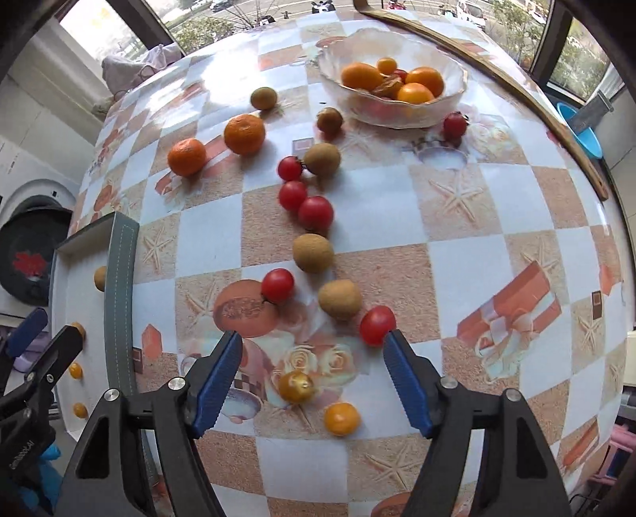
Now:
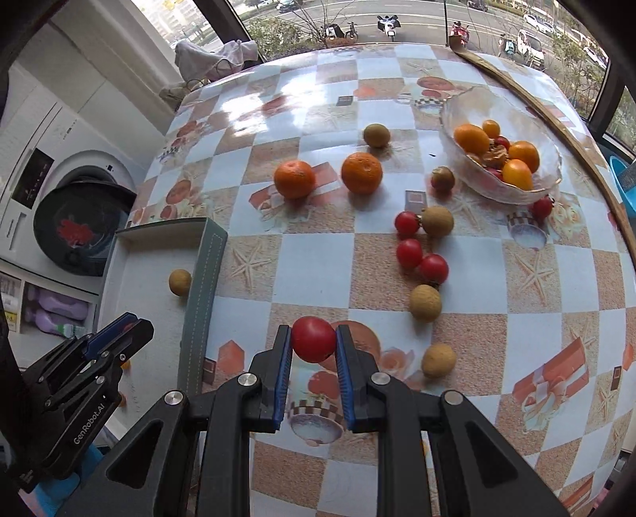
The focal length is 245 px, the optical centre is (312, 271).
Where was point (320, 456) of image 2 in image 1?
[247, 434]
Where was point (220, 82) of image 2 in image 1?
[139, 87]
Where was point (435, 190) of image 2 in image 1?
[324, 133]
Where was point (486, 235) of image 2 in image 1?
[387, 164]
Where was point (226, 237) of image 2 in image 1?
[138, 227]
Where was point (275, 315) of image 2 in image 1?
[179, 290]
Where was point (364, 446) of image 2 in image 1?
[288, 418]
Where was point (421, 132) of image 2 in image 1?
[312, 85]
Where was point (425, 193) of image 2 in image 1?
[313, 138]
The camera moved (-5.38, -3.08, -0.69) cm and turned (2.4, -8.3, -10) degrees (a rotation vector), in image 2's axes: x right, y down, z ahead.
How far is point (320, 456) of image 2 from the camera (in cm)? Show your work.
Match in image 1: (247, 434)
Lens distortion: too large to triangulate
Depth by eye ≈ 15.6 cm
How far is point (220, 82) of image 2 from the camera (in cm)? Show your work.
Match in image 1: (139, 87)
Lens distortion: too large to triangulate
Depth by eye ≈ 37.3 cm
